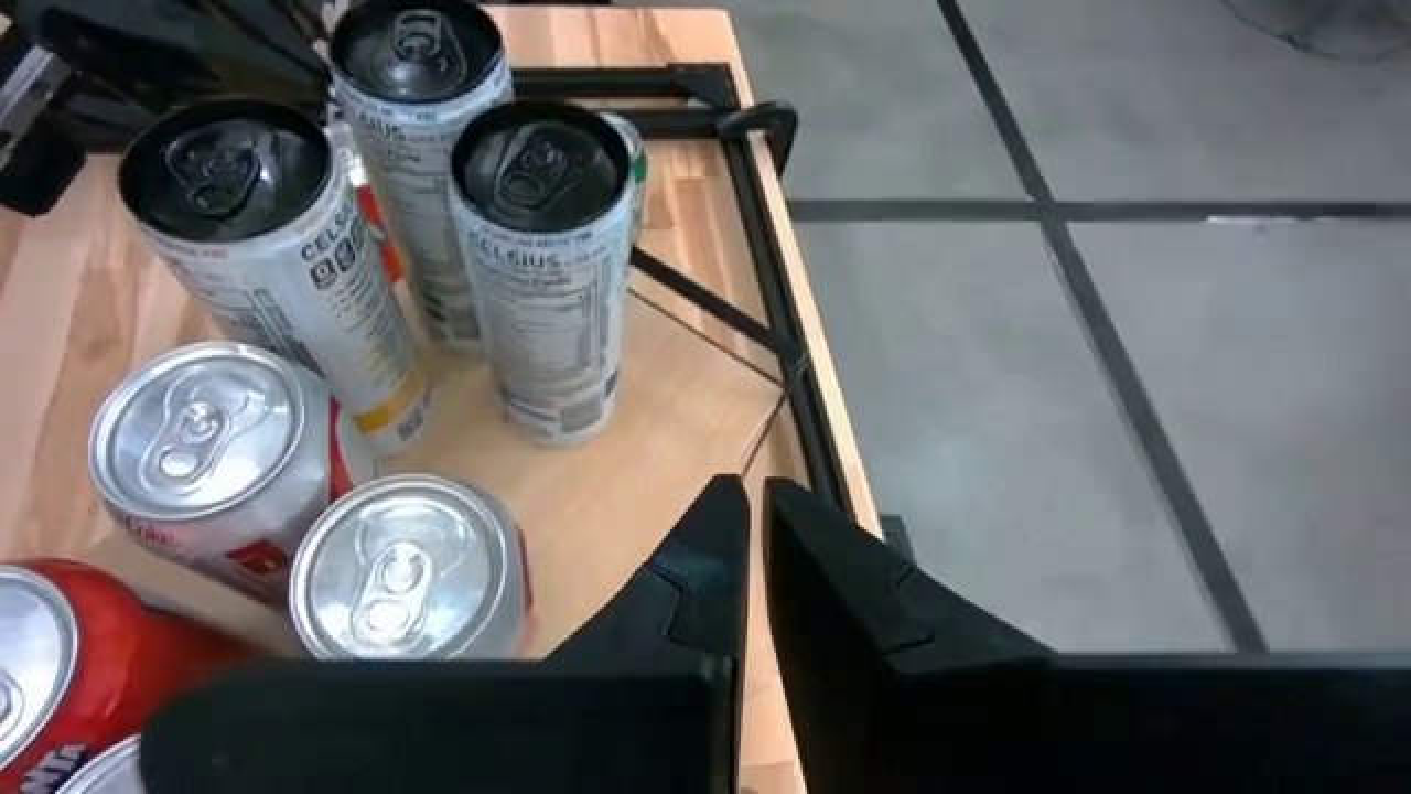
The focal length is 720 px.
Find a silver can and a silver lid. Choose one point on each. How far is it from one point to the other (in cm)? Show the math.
Silver can: pixel (408, 592), depth ≈ 18.3 cm
Silver lid: pixel (199, 426), depth ≈ 19.5 cm
Gap in the image plane ≈ 7.5 cm
Depth gap = 19.5 - 18.3 = 1.2 cm
Distance = √(gap in the image plane² + depth gap²) = √(7.5² + 1.2²) = 7.6 cm
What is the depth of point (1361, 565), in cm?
144.4
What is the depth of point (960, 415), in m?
1.495
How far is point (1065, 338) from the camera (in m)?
1.627
